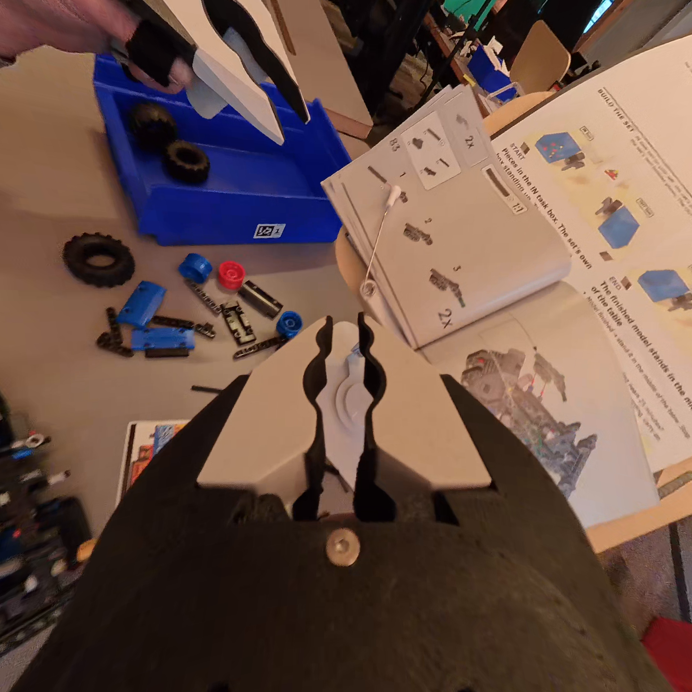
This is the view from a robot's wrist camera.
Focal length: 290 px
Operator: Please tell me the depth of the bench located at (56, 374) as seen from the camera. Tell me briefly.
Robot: 0.262 metres or so.
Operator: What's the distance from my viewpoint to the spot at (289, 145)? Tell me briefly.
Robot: Roughly 0.509 metres.
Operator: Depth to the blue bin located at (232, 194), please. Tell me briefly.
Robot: Maybe 0.311 metres.
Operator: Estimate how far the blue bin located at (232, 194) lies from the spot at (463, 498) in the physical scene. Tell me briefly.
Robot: Just about 0.349 metres.
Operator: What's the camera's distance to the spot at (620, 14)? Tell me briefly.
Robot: 4.873 metres, roughly.
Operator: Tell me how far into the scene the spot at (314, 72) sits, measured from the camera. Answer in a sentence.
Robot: That's 0.644 metres.
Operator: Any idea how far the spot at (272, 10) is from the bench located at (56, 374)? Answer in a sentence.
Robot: It's about 0.903 metres.
